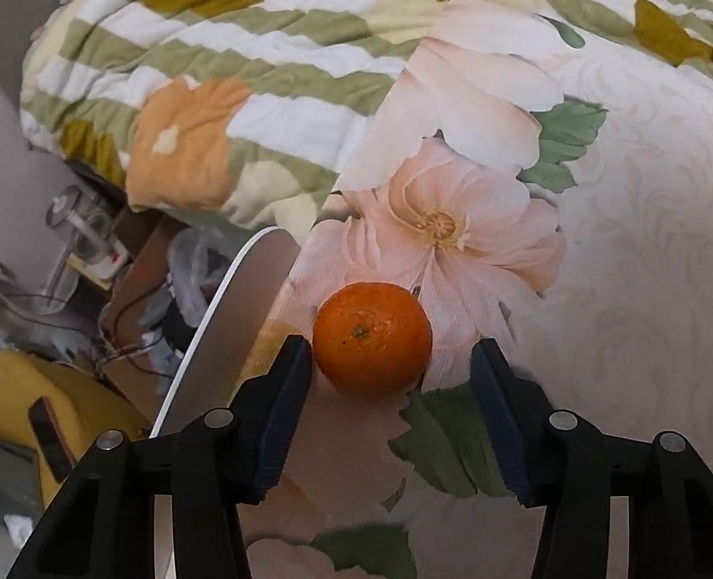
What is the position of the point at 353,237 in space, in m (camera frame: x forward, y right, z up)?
(0.143, -0.001, 0.019)

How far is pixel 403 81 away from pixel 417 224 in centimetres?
7.8

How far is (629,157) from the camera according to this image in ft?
0.454

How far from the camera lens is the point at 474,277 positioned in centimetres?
13.4

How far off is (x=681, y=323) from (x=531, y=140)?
10.3cm

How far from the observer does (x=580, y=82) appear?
15.5 centimetres

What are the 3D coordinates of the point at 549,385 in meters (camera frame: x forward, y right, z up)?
(0.118, 0.065, -0.035)

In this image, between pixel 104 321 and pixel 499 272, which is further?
pixel 104 321

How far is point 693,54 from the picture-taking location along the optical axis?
328mm

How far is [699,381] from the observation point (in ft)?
0.345

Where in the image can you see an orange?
(372, 339)

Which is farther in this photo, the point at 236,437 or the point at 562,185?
the point at 562,185

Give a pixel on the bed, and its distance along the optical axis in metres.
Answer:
[678,253], 0.122 metres

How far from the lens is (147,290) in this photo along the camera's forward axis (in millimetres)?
710

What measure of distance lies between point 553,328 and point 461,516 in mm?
73

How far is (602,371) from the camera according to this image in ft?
0.380

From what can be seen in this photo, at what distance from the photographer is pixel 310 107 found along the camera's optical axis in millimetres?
402

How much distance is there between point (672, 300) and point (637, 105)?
10.9cm

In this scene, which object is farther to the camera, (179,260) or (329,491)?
(179,260)
